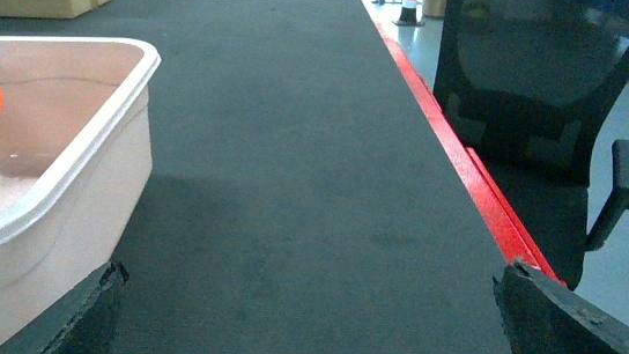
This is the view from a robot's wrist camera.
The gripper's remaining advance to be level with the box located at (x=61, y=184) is 14.6 cm.
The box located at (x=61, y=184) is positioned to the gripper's left.
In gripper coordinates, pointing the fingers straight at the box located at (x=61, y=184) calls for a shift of 12.6 cm left and 6.8 cm down.
